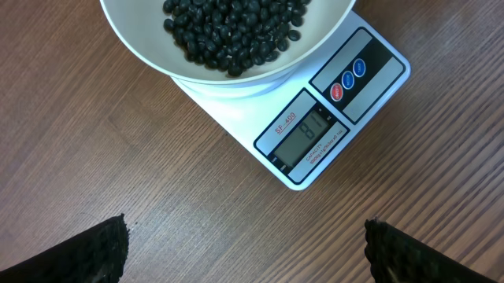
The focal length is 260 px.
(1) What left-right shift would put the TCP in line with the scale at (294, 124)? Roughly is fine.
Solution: Probably 4 centimeters right.
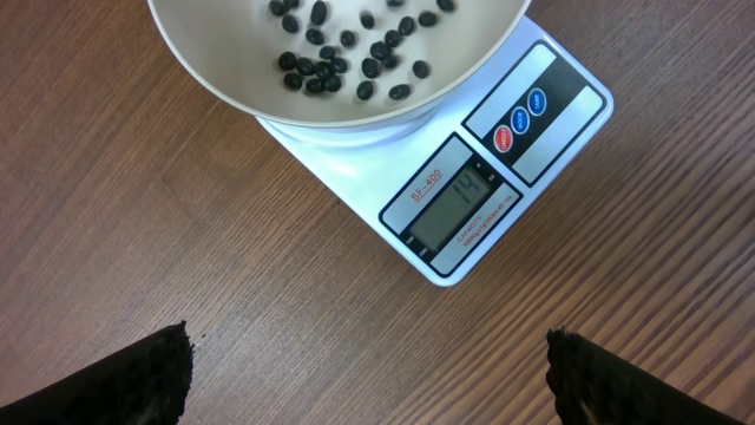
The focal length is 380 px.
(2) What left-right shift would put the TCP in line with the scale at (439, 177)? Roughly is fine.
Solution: Probably 4 centimeters right.
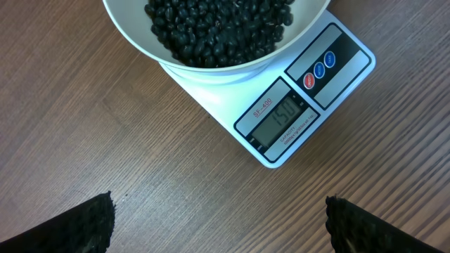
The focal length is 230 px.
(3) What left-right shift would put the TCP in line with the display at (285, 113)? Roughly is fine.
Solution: Probably 6 centimeters right.
